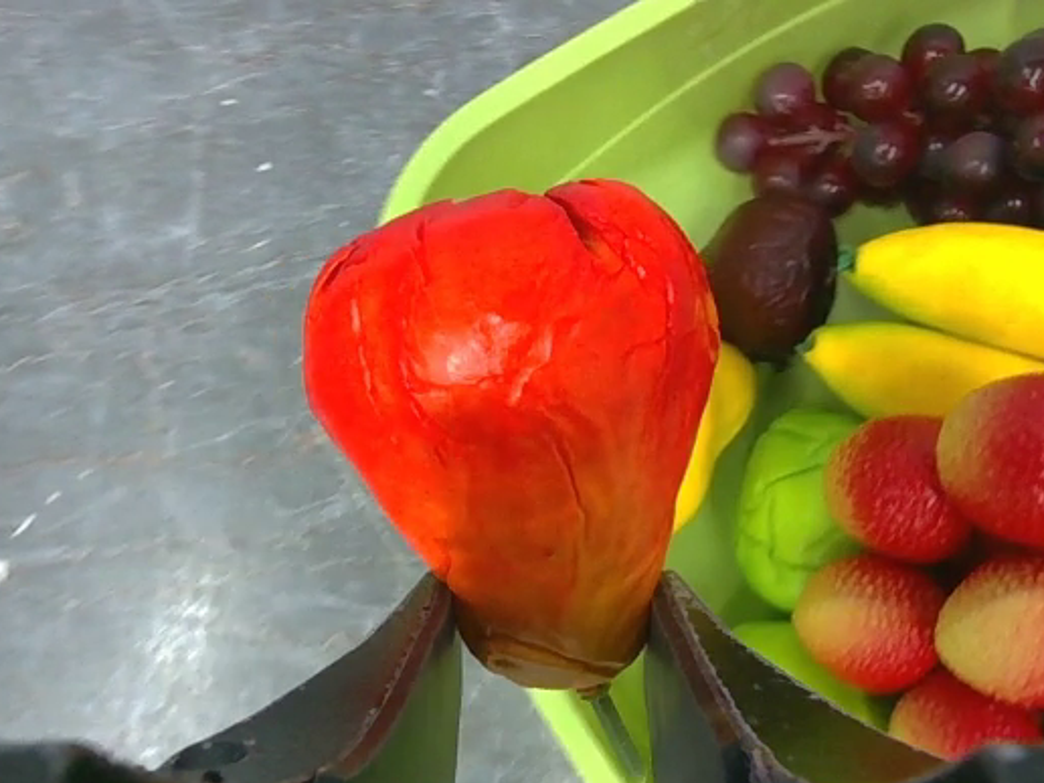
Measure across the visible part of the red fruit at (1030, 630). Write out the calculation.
Real size: about 3.4 cm
Endpoints: (1030, 555), (1030, 707)
Apparent size = 707 - 555 = 152 px
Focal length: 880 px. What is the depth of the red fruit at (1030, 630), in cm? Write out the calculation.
Distance = focal length * real size / apparent size = 880 * 3.4 / 152 = 19.7 cm
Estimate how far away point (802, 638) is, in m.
0.234
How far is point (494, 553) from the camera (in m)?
0.120
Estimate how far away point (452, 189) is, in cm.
24.0
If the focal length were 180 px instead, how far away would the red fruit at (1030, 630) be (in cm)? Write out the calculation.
Distance = focal length * real size / apparent size = 180 * 3.4 / 152 = 4.0 cm
